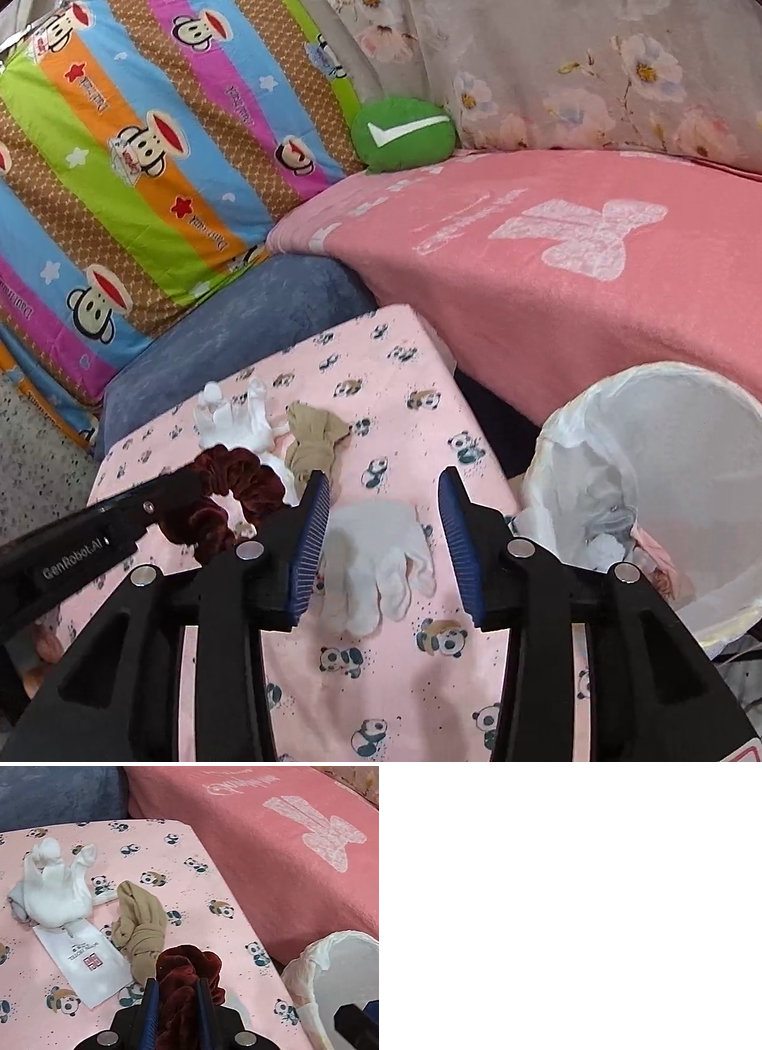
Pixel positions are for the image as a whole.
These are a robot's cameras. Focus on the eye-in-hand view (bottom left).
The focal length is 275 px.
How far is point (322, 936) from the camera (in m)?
0.446
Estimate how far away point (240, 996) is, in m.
0.286
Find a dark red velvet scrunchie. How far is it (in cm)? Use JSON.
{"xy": [186, 981], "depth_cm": 12.3}
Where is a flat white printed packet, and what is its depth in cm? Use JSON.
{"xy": [88, 967], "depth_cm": 26.3}
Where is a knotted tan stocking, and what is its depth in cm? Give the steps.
Location: (142, 932)
Edge pixels: (134, 979), (144, 888)
Apparent size = √((144 - 134)² + (979 - 888)²) = 92 px
Actual size ≈ 9.8 cm
Depth = focal length · actual size / apparent size = 275 · 9.8 / 92 = 29.3 cm
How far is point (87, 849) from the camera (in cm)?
28.9
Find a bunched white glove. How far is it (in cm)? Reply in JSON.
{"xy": [55, 888], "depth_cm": 26.2}
